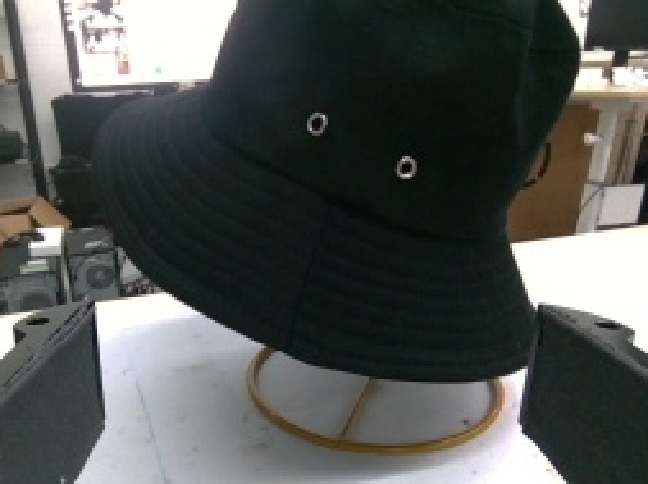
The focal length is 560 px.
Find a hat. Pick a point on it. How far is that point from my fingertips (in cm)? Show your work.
Where the fingertips would meet: at (306, 344), depth ≈ 11.4 cm
Hat: at (308, 183), depth ≈ 22.7 cm
Ahead = object depth − fingertip depth = 22.7 − 11.4 = 11.3 cm
Right of the fingertips ≈ 1.1 cm
Down from the fingertips ≈ -5.8 cm
Total distance = √(ahead² + right² + down²) = √(11.3² + 1.1² + (-5.8)²) = 12.7 cm
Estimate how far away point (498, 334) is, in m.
0.25
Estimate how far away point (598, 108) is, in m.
2.06
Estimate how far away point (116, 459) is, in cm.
29.3
